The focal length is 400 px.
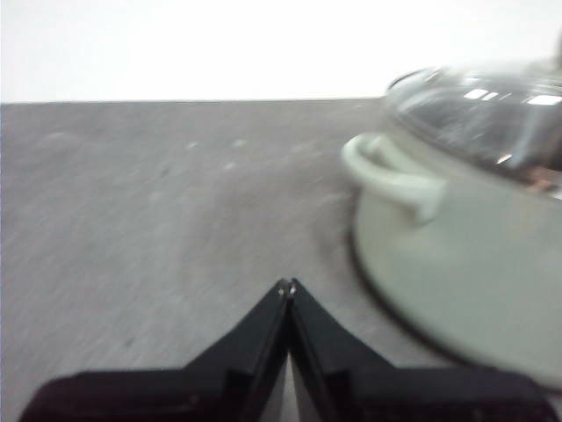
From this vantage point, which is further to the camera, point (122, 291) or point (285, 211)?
point (285, 211)

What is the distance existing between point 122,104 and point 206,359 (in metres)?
0.691

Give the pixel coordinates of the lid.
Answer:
(483, 105)

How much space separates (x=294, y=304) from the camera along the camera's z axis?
0.109m

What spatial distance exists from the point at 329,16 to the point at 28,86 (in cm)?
51.5

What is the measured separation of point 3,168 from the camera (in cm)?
47.3

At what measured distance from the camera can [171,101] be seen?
27.88 inches

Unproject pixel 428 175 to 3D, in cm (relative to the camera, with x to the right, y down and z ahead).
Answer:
(7.8, -2.0, 22.2)

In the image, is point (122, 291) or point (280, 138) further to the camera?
point (280, 138)

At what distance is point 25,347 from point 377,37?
0.686 metres

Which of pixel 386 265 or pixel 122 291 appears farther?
pixel 122 291

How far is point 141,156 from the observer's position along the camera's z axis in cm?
51.6

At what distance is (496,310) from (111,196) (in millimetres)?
373

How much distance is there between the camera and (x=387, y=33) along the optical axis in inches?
28.02

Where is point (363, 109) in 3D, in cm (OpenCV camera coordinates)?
(13.5, -18.1, 70.9)

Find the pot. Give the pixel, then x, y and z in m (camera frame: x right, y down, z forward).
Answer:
[457, 272], at (0.095, 0.034, 0.225)

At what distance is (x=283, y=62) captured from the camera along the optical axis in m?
0.709

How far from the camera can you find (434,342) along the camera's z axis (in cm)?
28.1

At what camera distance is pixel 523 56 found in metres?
0.779
